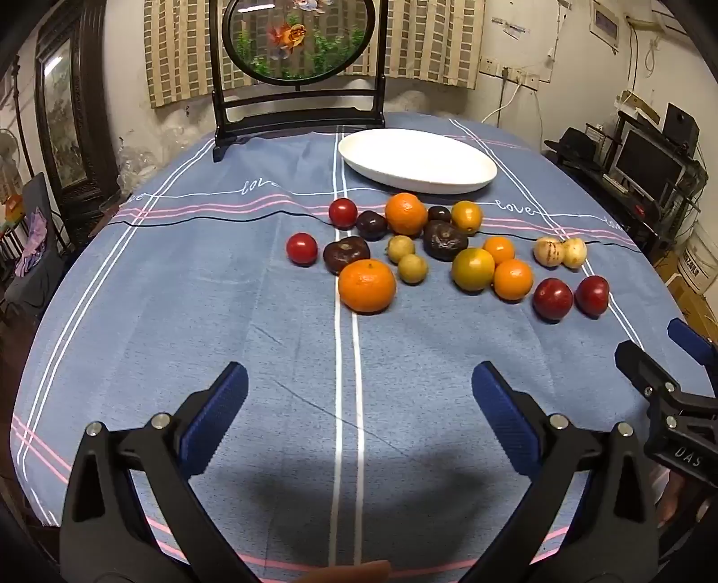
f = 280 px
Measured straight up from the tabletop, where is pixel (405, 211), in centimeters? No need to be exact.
It's 3cm up.

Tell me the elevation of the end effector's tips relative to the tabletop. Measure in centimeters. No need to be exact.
The tips are 5cm up.

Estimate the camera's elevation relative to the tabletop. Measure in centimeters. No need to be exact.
The camera is at 17cm.

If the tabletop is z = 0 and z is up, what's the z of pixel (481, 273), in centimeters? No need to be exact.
Its height is 2cm.

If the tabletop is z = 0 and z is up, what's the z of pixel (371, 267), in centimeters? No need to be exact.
It's 3cm up.

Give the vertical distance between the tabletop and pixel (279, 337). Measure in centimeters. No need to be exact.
Its height is 0cm.

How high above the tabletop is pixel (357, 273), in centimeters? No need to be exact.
It's 3cm up.

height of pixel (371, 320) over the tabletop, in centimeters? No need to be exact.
It's 0cm up.

